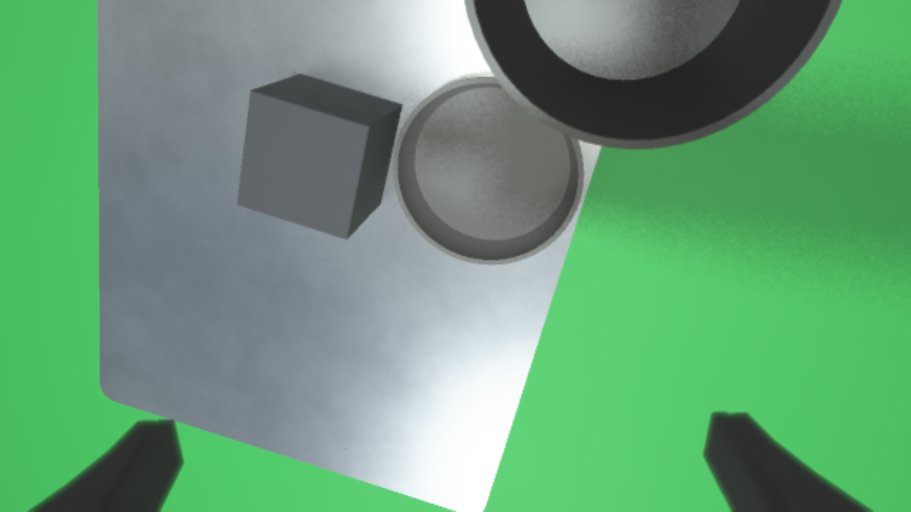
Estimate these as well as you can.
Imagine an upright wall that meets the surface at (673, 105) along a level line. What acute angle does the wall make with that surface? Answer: 4°.
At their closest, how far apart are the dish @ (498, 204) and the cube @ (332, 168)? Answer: 0.5 cm.
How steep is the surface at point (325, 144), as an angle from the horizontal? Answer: 0°.
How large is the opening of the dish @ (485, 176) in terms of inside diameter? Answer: 8.5 cm.
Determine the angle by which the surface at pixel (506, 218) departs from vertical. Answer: 90°.
